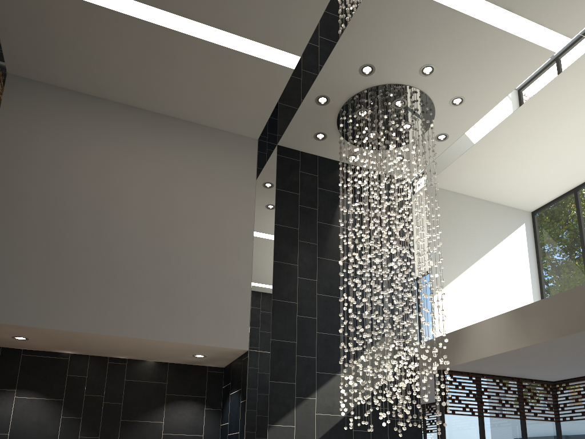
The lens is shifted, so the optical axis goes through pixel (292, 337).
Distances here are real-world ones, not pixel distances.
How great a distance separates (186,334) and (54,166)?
2580 millimetres

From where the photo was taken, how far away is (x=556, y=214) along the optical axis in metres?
8.50

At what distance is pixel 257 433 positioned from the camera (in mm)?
6147

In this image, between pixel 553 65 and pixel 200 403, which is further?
pixel 200 403

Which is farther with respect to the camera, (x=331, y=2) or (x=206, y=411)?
(x=206, y=411)

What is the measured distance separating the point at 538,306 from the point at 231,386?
4.06 metres

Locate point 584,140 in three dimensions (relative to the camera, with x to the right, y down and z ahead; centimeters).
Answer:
(415, -281, 701)

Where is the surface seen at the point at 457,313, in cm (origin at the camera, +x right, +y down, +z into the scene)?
(261, -39, 779)

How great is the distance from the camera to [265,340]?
6470mm

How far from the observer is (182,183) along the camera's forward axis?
6.55 m

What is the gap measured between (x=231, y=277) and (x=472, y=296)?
158 inches

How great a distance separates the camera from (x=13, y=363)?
6474mm

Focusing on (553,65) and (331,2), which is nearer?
(331,2)

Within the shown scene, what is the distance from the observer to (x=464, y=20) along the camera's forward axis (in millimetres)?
5182

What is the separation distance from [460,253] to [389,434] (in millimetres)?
3321

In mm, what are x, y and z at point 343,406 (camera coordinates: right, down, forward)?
(580, 774, 5589)

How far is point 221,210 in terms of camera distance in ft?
21.9

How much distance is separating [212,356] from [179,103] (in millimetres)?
3362

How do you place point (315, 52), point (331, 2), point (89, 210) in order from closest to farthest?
point (331, 2) → point (315, 52) → point (89, 210)

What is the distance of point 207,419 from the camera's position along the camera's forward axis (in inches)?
285

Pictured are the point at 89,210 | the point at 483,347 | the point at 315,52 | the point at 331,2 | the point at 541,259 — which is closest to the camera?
the point at 331,2

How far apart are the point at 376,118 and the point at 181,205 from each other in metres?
2.71

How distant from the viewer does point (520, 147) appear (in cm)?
719
